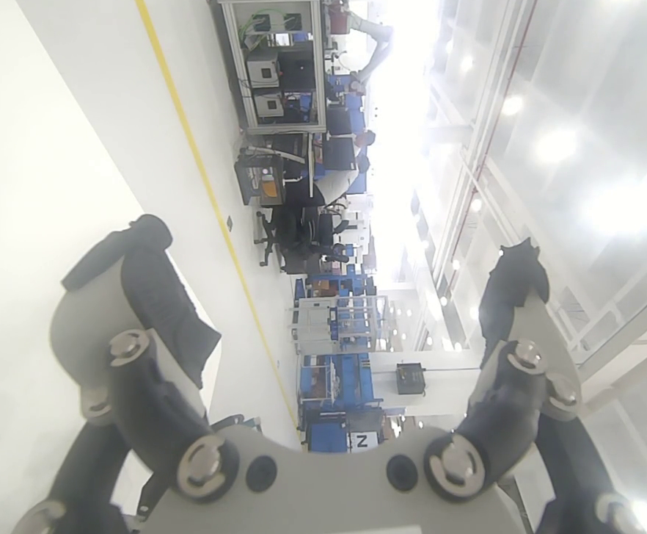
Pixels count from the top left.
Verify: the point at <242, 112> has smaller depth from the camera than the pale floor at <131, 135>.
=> no
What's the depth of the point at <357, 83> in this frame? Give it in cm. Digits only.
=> 341.4
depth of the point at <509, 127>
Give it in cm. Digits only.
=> 545.8
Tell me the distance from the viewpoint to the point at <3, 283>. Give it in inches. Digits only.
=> 13.9
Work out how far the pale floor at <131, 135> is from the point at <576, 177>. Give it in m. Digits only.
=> 5.482
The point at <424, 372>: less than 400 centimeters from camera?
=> no
